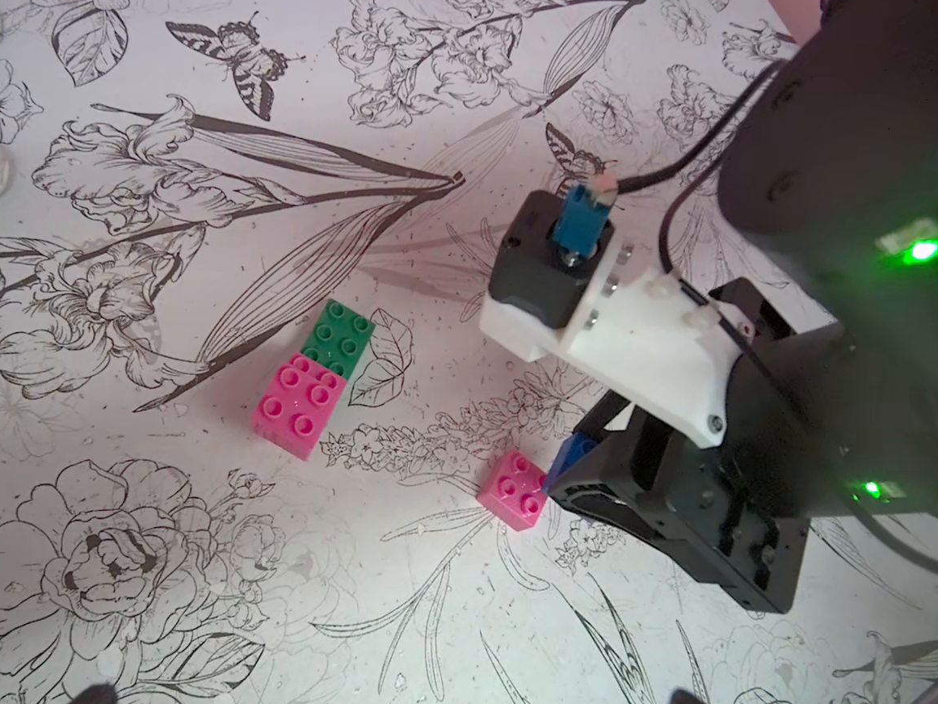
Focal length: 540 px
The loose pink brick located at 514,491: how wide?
3.5 cm.

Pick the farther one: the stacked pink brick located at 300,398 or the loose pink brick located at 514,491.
The loose pink brick.

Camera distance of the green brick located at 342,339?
31.2 cm.

